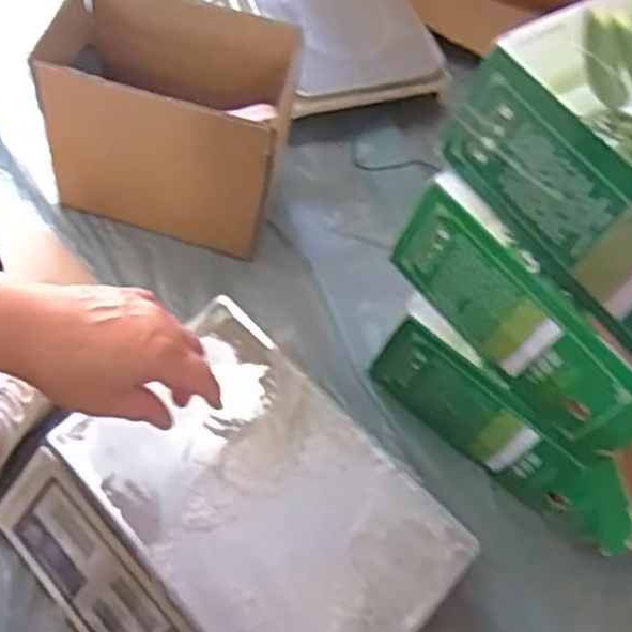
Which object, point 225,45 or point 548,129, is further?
point 225,45

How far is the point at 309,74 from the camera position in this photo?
986 millimetres

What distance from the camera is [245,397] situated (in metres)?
0.783

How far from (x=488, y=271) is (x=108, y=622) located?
46.4cm

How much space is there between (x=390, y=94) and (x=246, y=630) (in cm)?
69.6

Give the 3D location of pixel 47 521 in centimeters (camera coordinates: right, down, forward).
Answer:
(-25.3, 19.1, 74.8)

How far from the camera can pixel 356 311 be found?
97.6 centimetres

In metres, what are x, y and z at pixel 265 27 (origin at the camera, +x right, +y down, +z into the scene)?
(-0.052, -0.312, 0.815)

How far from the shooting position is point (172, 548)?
710mm

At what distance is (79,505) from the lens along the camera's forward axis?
73.7cm

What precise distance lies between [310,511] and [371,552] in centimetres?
6.1

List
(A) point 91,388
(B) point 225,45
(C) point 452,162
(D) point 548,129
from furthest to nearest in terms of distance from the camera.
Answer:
(B) point 225,45, (C) point 452,162, (D) point 548,129, (A) point 91,388

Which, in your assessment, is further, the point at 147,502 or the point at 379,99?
the point at 379,99

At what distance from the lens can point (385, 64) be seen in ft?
3.460

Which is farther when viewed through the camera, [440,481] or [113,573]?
[440,481]

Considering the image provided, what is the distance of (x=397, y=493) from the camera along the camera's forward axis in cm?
76.4

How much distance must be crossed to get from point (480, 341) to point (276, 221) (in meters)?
0.361

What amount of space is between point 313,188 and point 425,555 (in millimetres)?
486

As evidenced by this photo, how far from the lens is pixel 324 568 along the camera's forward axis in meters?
0.729

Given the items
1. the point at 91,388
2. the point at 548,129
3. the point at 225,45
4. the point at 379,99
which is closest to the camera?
the point at 91,388

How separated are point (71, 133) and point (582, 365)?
0.552 meters

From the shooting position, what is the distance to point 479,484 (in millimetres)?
898

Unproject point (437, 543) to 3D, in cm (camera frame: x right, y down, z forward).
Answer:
(10.2, 19.5, 75.3)
